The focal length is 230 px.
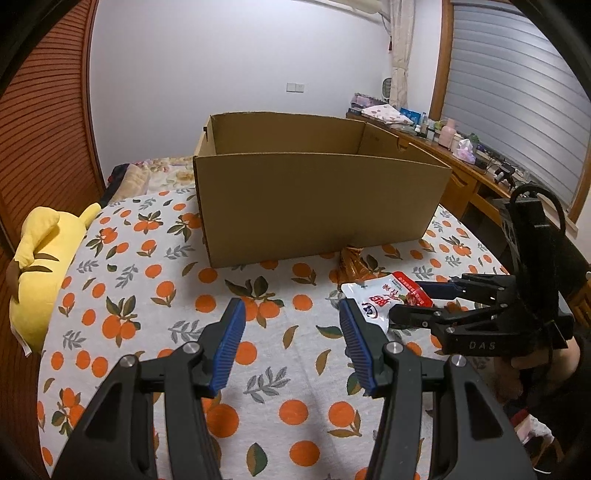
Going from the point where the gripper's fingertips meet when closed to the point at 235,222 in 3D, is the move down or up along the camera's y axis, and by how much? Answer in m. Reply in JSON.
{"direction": "up", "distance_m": 0.055}

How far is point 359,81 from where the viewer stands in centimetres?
181.8

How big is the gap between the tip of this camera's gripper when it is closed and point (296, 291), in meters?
0.092

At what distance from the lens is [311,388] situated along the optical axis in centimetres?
14.8

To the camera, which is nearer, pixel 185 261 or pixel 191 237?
pixel 185 261

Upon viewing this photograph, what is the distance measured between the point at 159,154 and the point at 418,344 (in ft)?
7.277

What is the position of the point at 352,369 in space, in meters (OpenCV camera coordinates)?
(0.049, 0.102, 0.163)

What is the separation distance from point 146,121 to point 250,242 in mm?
2026

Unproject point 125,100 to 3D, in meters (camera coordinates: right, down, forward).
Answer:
(-1.413, -1.218, 1.222)

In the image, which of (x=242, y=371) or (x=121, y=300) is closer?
(x=242, y=371)

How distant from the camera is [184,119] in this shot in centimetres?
158.3

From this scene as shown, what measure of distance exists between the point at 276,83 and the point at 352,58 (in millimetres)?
834

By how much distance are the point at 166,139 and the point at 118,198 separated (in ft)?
4.396

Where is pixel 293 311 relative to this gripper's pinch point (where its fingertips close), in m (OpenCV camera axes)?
(0.000, 0.026, 0.073)

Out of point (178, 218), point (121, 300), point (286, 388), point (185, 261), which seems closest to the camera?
point (286, 388)

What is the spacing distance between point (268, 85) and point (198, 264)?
6.611ft

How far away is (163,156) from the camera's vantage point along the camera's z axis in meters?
1.714

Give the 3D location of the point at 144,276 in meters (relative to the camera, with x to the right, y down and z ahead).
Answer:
(-0.164, 0.034, 0.211)

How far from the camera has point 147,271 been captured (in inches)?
8.48

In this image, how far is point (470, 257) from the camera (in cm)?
29.6

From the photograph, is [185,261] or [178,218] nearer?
[185,261]

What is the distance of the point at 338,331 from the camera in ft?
0.625

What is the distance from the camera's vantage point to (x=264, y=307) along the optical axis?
20.3cm

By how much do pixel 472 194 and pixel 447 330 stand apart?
1362 millimetres

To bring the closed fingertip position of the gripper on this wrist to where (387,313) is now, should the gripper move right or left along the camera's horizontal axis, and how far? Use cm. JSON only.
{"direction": "right", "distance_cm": 8.7}

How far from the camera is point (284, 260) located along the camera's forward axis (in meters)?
0.253

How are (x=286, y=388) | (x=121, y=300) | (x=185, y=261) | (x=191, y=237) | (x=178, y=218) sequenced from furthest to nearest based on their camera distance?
(x=178, y=218), (x=191, y=237), (x=185, y=261), (x=121, y=300), (x=286, y=388)
